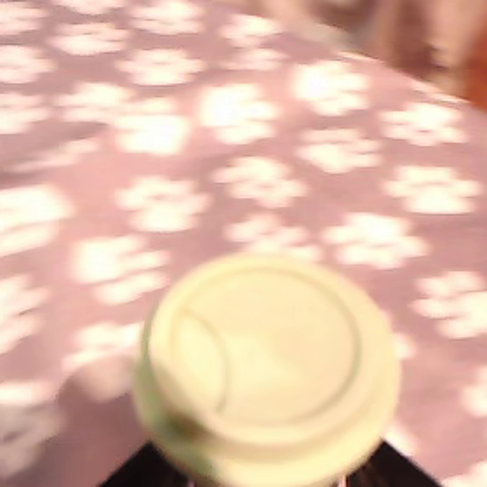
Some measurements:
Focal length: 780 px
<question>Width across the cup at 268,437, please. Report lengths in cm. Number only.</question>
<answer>3.3</answer>
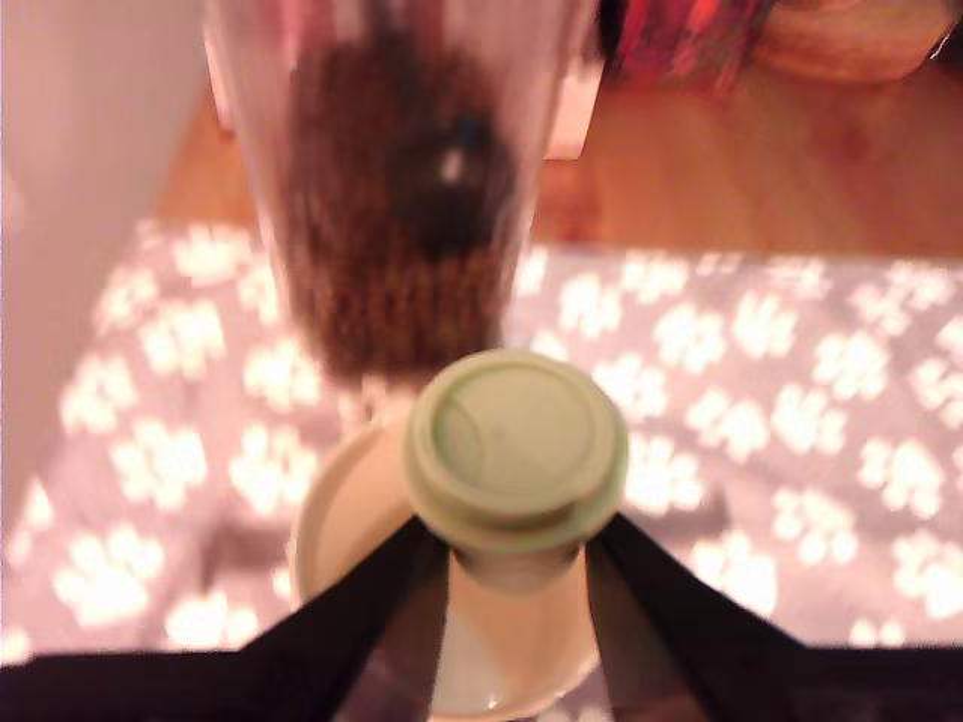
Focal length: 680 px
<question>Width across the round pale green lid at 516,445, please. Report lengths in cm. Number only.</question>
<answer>3.3</answer>
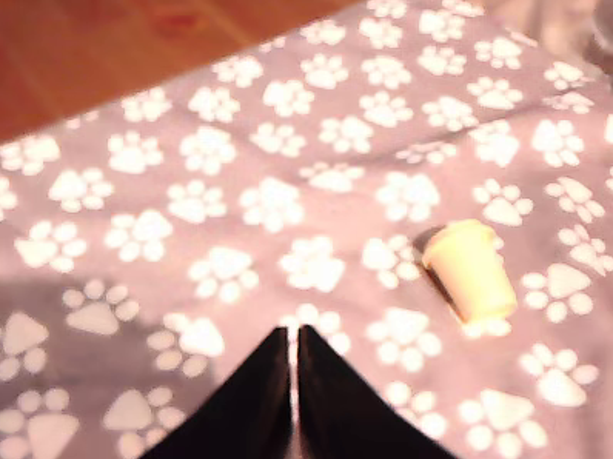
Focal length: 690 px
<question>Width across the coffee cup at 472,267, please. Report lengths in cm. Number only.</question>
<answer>3.4</answer>
